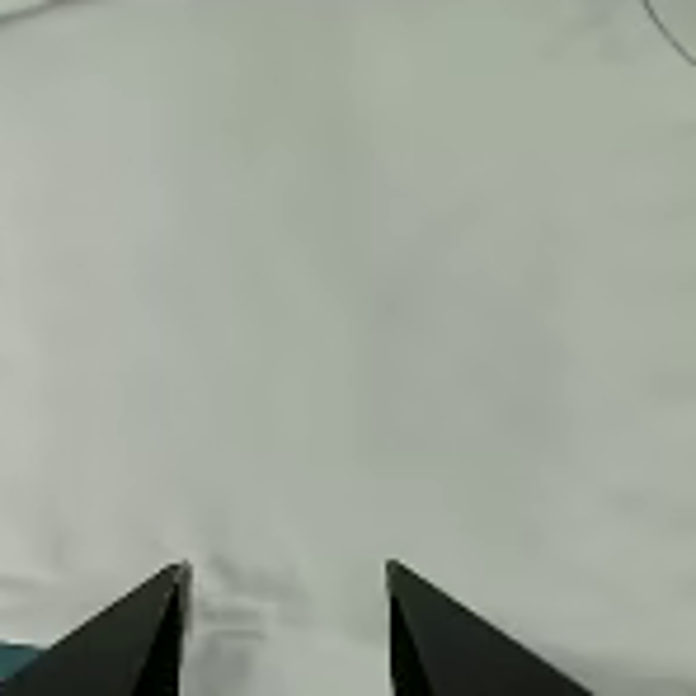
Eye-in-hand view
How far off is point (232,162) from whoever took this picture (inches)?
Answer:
Roughly 12.8 inches from the viewpoint.
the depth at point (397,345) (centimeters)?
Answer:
The depth is 31.0 centimeters.
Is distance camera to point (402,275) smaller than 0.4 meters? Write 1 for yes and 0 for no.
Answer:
1
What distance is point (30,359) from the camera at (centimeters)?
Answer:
Around 38.3 centimeters.
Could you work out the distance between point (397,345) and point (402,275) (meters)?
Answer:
Best guess: 0.020 meters.
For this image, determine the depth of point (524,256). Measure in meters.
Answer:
Close to 0.287 meters.
